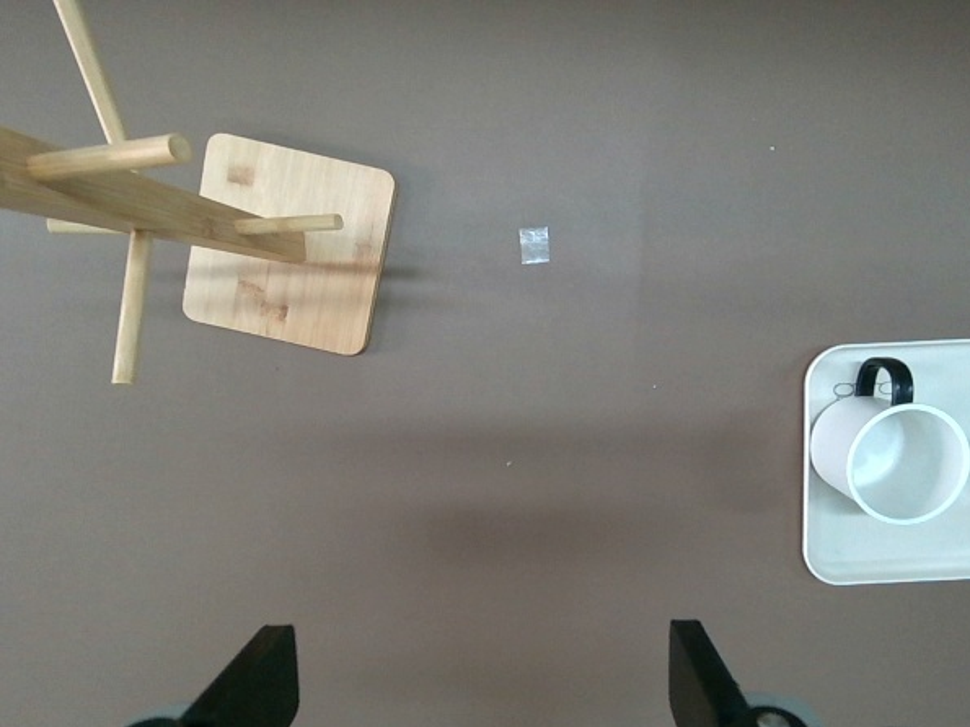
(1) By how much, and which way, is the small scrap at (535, 242) off to the side of the gripper?
Solution: 0.7 inches to the right
(2) By how much, and which way, is the rack at (287, 246) off to the side of the gripper?
Solution: 7.1 inches to the left
(3) how far ahead along the gripper direction is the small scrap at (535, 242)
Solution: 15.4 inches
